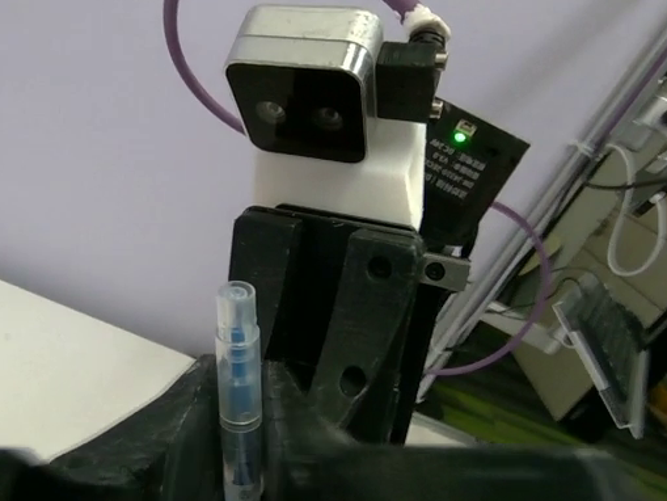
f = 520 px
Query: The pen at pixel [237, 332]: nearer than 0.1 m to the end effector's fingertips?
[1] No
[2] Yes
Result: [2] Yes
